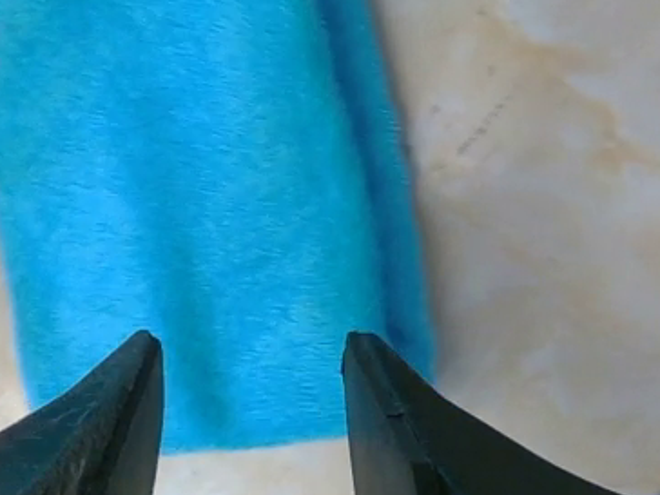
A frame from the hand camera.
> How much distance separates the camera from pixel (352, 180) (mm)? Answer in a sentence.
The camera sees pixel (352, 180) at a depth of 190 millimetres.
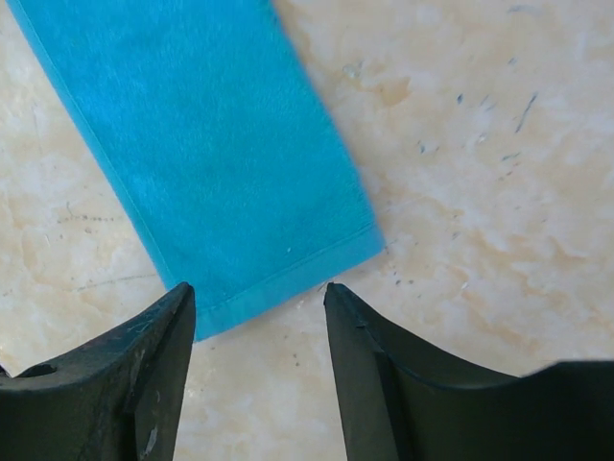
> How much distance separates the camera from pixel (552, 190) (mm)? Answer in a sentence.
The camera sees pixel (552, 190) at a depth of 249 millimetres.
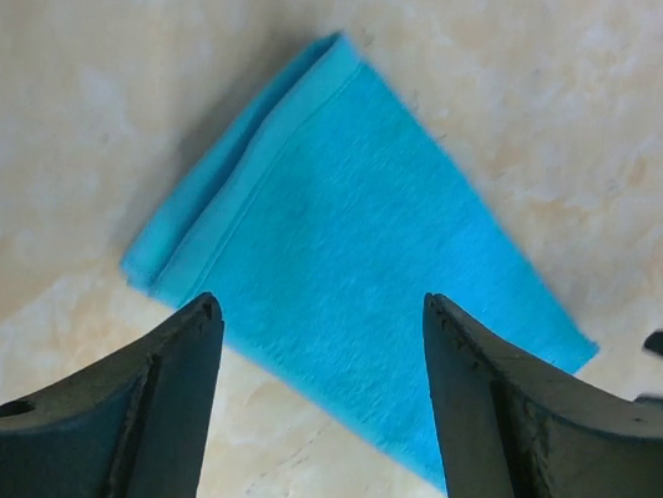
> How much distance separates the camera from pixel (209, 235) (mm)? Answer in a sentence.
The camera sees pixel (209, 235) at a depth of 202 millimetres.
